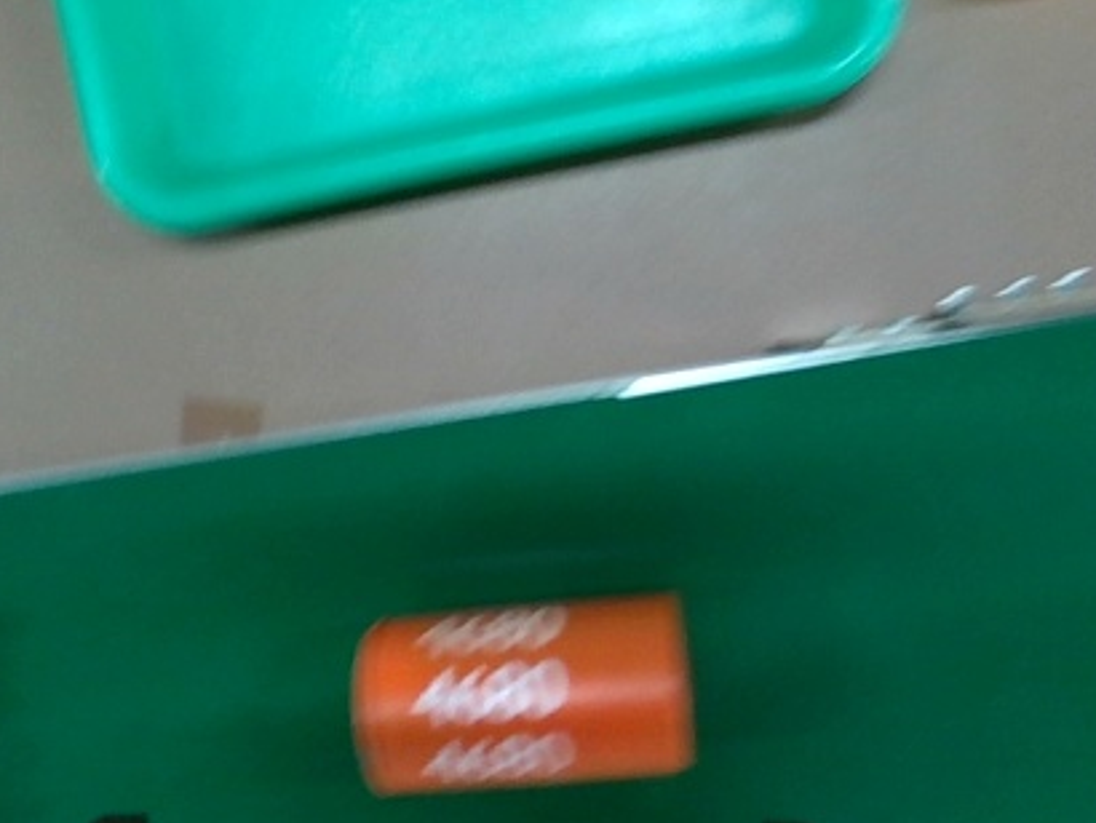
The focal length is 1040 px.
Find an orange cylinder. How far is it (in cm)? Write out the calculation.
Pixel: (560, 693)
Edge pixels: (355, 708), (688, 683)
Apparent span = sqrt((688 - 355)^2 + (708 - 683)^2) = 334 px
Physical span ≈ 8.4 cm
Depth = focal length * physical span / apparent span = 1040 * 8.4 / 334 = 26.2 cm
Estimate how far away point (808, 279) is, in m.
0.332
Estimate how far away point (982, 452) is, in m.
0.270
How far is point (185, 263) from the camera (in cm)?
35.2
